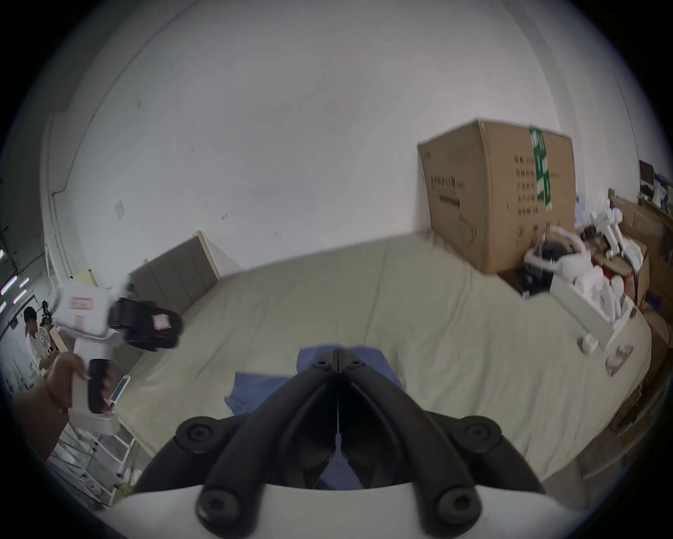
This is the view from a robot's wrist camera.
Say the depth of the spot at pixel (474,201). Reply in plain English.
Somewhere near 21.6in.
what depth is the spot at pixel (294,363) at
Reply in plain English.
Looks like 18.0in.
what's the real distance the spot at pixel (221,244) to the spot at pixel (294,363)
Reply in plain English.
About 45.2in.
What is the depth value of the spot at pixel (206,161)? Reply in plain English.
Roughly 39.6in.
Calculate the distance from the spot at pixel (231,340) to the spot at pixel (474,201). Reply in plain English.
The distance is about 37.7in.
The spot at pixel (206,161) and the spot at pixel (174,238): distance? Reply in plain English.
About 27.7in, straight-line.
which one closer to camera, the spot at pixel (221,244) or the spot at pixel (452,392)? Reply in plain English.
That would be the spot at pixel (452,392).
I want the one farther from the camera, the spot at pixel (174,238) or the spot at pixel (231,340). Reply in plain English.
The spot at pixel (174,238) is the more distant one.
